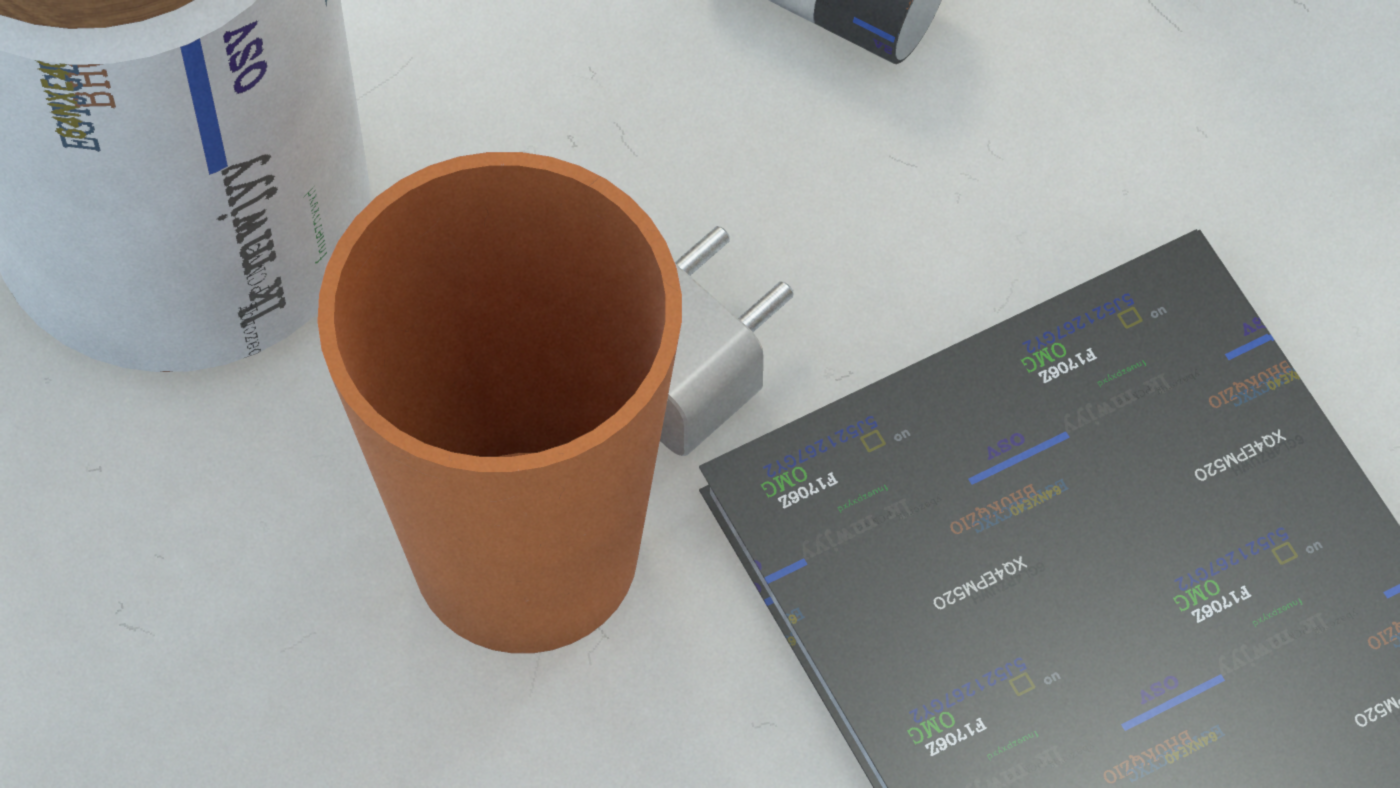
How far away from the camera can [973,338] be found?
2.723 ft

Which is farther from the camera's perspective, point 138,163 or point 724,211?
point 724,211

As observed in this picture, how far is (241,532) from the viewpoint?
82.3 centimetres

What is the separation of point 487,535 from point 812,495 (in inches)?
3.70

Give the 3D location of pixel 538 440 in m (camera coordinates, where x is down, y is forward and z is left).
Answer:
(0.010, 0.823, 0.034)

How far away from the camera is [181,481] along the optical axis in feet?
2.719

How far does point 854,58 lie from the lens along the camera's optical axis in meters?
0.876

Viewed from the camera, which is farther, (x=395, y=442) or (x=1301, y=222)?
(x=1301, y=222)

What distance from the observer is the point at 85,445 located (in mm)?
833

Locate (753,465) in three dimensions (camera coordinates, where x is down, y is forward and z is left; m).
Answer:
(0.015, 0.817, -0.011)

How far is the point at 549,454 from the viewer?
714 mm

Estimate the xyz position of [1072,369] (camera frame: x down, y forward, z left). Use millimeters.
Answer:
(-5, 826, -78)

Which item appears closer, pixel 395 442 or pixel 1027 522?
pixel 395 442

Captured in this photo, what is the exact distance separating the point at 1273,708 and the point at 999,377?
0.299ft

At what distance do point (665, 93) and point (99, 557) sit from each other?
16.2 cm

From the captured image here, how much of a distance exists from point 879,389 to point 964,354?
0.020m

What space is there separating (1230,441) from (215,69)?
0.745 ft

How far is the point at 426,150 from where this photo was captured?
2.839 ft

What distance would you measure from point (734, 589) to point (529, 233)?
0.328ft

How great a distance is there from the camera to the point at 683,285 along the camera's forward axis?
0.821 meters

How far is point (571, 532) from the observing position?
75.0 cm
